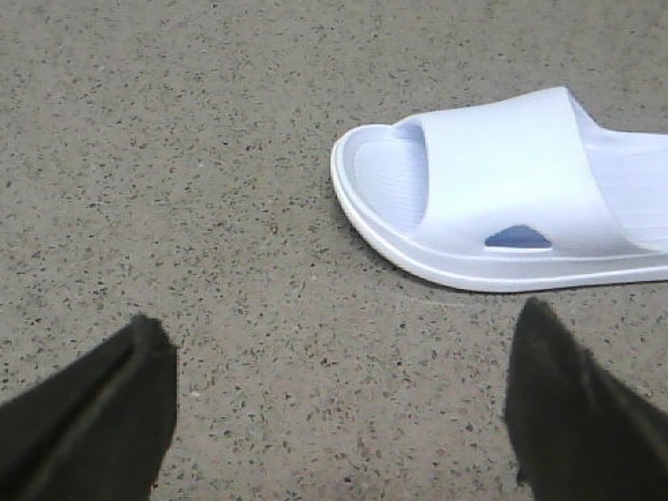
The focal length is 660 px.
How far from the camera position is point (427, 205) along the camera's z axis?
0.312 metres

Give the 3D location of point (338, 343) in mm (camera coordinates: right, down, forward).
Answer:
(2, 42, 304)

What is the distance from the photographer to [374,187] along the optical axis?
33.6 cm

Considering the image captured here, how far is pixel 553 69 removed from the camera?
434mm

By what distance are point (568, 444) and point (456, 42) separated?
400mm

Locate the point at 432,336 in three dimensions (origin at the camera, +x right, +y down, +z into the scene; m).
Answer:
(0.046, 0.040, 0.307)

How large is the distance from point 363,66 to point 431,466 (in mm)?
264

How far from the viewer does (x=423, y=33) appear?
1.499ft

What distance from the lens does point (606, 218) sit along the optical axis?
29.2cm

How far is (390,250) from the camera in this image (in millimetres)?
318

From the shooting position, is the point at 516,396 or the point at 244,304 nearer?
the point at 516,396

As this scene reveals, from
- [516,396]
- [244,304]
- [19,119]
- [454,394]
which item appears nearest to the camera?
[516,396]

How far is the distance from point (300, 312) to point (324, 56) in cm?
20.2

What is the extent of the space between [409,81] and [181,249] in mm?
188

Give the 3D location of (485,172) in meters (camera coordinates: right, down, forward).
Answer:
(0.072, -0.037, 0.311)

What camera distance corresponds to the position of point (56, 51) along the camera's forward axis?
433 mm

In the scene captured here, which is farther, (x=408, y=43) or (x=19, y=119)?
(x=408, y=43)

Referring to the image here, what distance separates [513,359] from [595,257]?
21.5 centimetres

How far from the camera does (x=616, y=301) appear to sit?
321 millimetres

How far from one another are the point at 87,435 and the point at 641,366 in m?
0.277

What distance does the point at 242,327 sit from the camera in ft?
1.012

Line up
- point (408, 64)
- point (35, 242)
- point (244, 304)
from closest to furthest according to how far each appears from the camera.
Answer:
point (244, 304), point (35, 242), point (408, 64)

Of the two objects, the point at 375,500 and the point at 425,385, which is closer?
the point at 375,500
